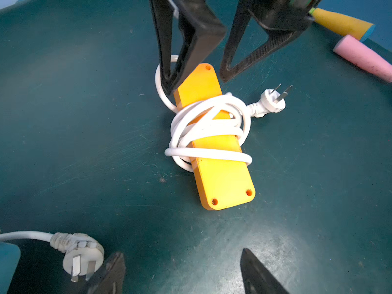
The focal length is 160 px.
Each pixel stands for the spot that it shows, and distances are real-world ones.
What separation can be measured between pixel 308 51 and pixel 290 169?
218 mm

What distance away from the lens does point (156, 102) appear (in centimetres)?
23.9

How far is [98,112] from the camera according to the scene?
22.0 cm

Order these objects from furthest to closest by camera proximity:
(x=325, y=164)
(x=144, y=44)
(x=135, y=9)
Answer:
1. (x=135, y=9)
2. (x=144, y=44)
3. (x=325, y=164)

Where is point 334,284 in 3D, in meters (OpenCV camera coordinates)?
(0.150, 0.141, 0.185)

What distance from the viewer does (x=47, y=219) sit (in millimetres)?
165

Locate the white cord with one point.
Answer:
(205,151)

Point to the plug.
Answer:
(270, 102)

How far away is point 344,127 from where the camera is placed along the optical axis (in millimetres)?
267

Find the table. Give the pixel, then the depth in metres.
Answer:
(50, 127), 0.203 metres

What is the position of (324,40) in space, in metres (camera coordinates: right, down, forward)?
(0.229, -0.178, 0.335)

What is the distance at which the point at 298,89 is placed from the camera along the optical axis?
283mm

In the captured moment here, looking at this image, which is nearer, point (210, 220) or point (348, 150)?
point (210, 220)

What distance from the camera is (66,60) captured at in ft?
0.804

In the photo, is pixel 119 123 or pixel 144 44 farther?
pixel 144 44

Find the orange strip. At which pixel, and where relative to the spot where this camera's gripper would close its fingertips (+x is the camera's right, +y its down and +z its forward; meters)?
(223, 176), offset (0.035, -0.029, 0.070)

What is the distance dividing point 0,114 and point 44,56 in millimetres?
103

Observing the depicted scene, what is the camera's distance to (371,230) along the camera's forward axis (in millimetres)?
214

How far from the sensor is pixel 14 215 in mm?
161

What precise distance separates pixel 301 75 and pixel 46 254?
0.417 metres

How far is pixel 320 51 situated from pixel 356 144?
0.165m
